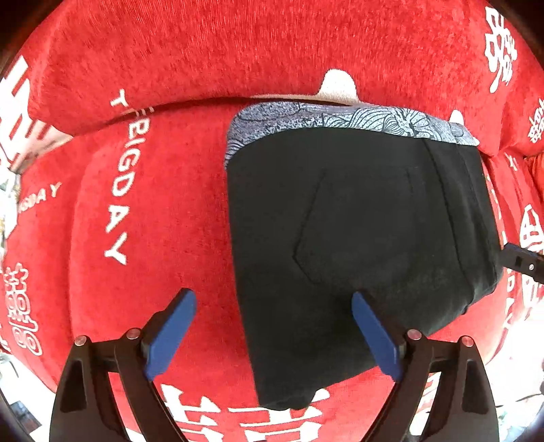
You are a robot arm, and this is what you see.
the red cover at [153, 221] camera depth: 20.2 cm
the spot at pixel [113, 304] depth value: 18.3 cm
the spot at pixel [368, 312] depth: 8.6 cm
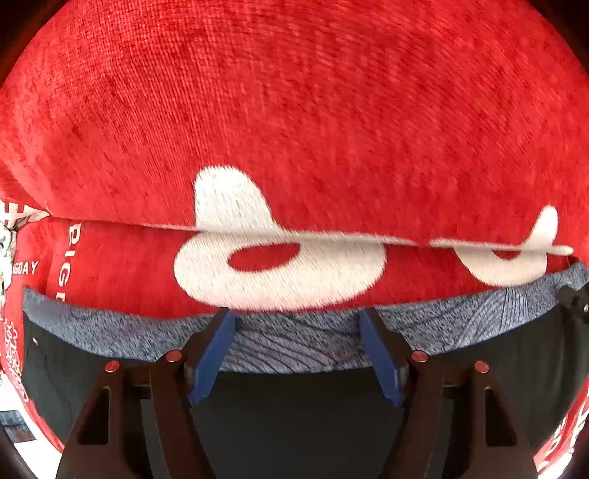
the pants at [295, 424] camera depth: 11.3 cm
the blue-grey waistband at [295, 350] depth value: 12.1 cm
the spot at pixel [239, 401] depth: 11.7 cm
